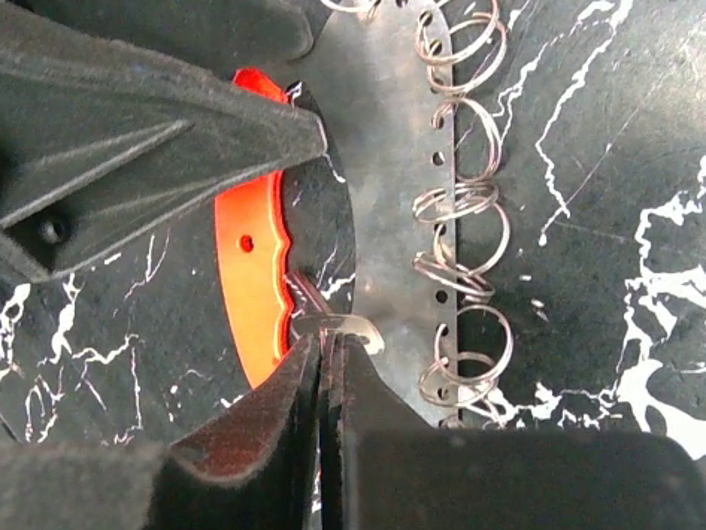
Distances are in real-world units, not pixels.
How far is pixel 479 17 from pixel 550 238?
62 mm

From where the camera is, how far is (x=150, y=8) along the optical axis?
0.161 metres

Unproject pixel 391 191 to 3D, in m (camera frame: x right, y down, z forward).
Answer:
(0.012, -0.022, 0.179)

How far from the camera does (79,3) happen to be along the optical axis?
0.156m

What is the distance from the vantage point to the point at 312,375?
0.383 feet

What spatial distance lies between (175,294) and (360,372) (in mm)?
140

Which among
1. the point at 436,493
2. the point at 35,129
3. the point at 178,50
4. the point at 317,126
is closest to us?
the point at 436,493

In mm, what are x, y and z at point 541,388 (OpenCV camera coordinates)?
(53, 35, 165)

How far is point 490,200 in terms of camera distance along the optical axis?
16.4 centimetres

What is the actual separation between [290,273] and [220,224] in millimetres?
31

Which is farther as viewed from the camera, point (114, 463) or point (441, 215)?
point (441, 215)

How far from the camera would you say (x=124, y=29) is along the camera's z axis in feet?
0.538

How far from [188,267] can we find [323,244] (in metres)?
0.062

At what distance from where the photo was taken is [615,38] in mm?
143

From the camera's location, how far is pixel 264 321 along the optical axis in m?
0.203

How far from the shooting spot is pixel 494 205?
0.164m

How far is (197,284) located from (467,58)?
0.419ft

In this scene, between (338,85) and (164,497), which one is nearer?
(164,497)

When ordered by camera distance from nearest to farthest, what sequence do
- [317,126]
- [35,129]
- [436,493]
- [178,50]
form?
1. [436,493]
2. [35,129]
3. [317,126]
4. [178,50]

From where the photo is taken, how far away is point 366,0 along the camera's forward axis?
174 millimetres

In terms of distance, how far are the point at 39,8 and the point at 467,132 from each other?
119 millimetres

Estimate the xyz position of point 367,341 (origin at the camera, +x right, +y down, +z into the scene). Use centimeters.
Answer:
(0.5, 2.4, 18.9)

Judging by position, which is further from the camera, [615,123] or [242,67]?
[242,67]
